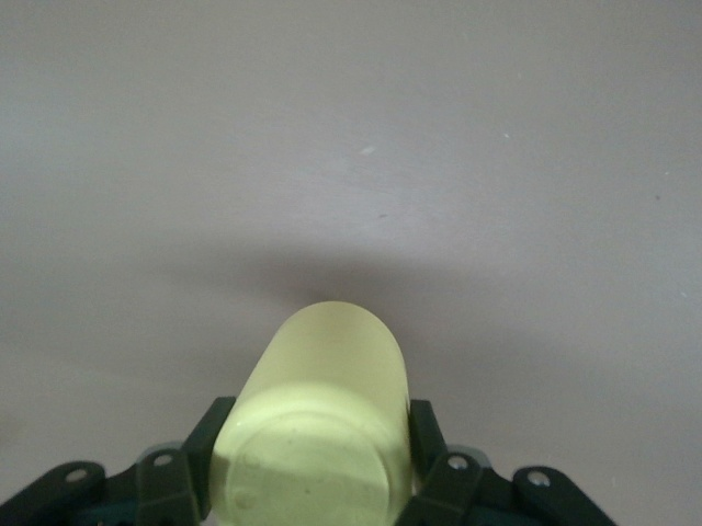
[request] If I'm looking through this camera, how far away is the surface at 655,121?
A: 129.7cm
B: 284.3cm
C: 59.2cm
D: 27.0cm
[reply] D
[request] Depth of the surface at 14,386 from the viewer?
A: 18.1cm
B: 29.1cm
[reply] B
[request] Could you check which is nearer to the camera, the surface at 241,456 or the surface at 585,38?
A: the surface at 585,38
B: the surface at 241,456
[reply] B
